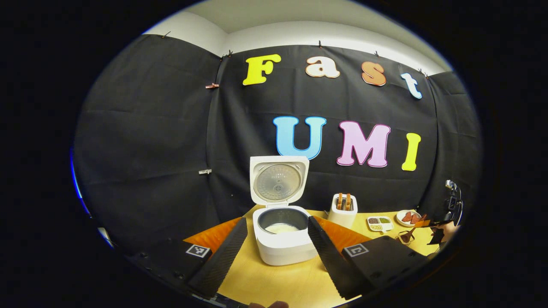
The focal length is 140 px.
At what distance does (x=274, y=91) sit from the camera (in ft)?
2.731

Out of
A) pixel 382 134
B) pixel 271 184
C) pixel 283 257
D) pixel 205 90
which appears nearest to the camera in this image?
pixel 283 257

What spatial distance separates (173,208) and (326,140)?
1090 mm

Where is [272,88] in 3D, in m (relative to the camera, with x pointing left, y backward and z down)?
(0.010, -0.832, -0.530)

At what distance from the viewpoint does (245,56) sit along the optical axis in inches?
33.16

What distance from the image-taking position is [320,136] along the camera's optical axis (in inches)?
31.25

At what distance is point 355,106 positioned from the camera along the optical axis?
0.688 metres

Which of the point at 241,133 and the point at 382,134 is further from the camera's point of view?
the point at 241,133

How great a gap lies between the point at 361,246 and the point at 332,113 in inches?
33.35

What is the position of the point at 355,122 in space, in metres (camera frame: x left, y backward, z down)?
(-0.490, -0.699, -0.239)

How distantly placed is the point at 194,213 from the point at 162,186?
0.348 meters

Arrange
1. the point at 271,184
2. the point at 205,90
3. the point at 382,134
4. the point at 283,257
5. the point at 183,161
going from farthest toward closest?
the point at 205,90 → the point at 183,161 → the point at 382,134 → the point at 271,184 → the point at 283,257

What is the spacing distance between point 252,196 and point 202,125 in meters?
0.711

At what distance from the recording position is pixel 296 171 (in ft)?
1.797

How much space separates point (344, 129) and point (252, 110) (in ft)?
2.016

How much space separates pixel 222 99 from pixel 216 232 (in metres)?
1.065

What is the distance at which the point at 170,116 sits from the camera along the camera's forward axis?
61.9 centimetres

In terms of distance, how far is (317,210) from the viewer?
2.757 ft

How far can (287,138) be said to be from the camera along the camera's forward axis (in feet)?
2.799

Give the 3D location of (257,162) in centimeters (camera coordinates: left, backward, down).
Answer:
(6.0, -49.5, 2.3)

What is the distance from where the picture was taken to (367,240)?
69 millimetres

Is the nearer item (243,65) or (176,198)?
(176,198)
